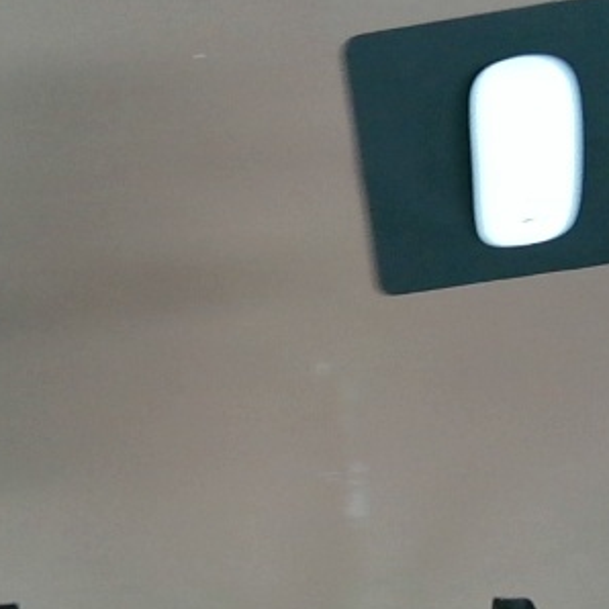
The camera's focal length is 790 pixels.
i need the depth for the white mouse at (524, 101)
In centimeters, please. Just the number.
44.9
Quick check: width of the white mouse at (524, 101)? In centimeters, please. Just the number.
6.5
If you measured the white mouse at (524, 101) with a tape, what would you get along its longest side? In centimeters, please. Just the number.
11.2
